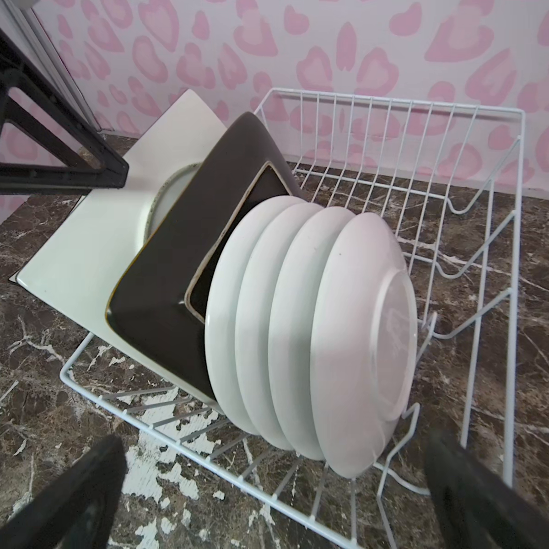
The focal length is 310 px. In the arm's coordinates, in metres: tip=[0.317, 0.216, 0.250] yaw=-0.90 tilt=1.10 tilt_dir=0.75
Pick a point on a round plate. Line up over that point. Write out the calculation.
Round plate: pixel (364, 328)
Where the gripper would land: (307, 491)
Offset right in the image ≈ 0.051 m
Offset up in the image ≈ 0.077 m
Image right, in the arm's axes = (cos(yaw), sin(yaw)) = (cos(-0.90), sin(-0.90)) = (0.622, -0.783)
Image up, in the arm's axes = (-sin(yaw), cos(yaw)) = (0.783, 0.622)
Move = offset right × image right + offset up × image up = 0.051 × (0.622, -0.783) + 0.077 × (0.783, 0.622) = (0.092, 0.008) m
Target = tip + move = (0.317, 0.216) + (0.092, 0.008) = (0.409, 0.224) m
Length of the move = √(0.092² + 0.008²) = 0.092 m
Lined up already (within 0.02 m)? 0.092 ≥ 0.02, so no
